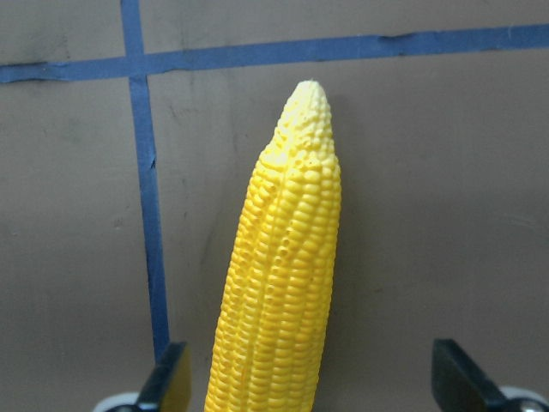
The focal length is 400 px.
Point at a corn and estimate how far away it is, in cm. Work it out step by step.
Position in the image: (275, 305)
Edges: (235, 242), (333, 257)
Size in pixels = sqrt((333 - 235)^2 + (257 - 242)^2) = 99 px
Physical size: about 4.3 cm
Depth = focal length * physical size / size in pixels = 400 * 4.3 / 99 = 17.4 cm
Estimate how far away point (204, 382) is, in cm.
22.4
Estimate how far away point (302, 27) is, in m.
0.187
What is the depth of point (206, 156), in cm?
20.4
